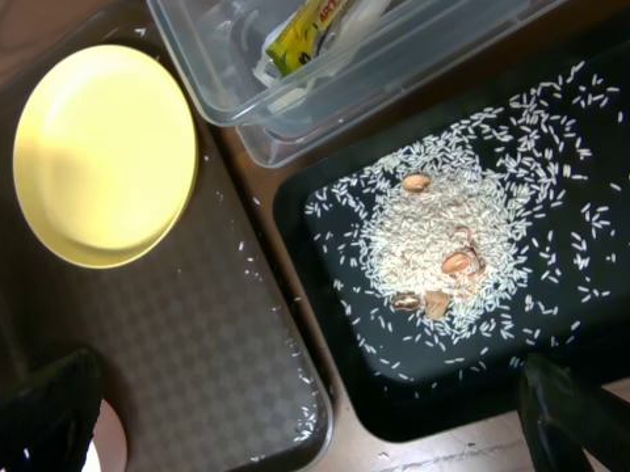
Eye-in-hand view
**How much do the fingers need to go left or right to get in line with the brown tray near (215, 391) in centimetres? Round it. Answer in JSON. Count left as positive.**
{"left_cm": 7}

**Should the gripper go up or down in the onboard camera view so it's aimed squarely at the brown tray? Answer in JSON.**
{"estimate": "down"}

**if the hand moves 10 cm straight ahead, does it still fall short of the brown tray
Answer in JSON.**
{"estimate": true}

